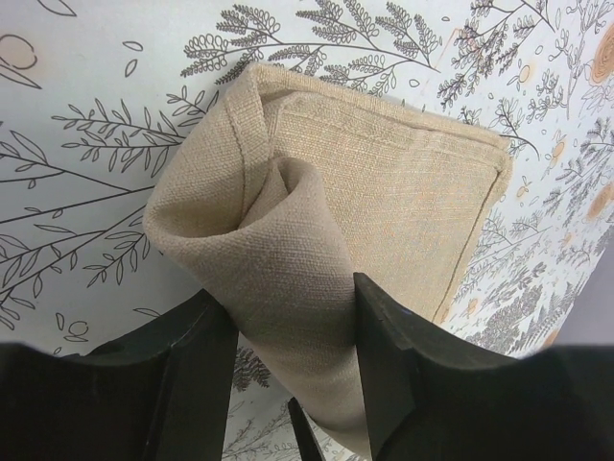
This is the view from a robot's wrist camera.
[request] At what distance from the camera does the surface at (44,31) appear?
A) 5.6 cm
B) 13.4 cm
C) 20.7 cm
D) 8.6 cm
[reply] D
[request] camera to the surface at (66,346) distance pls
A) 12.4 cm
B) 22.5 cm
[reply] A
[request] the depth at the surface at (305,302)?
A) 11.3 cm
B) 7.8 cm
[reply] A
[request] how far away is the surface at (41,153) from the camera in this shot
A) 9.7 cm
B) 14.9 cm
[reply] A
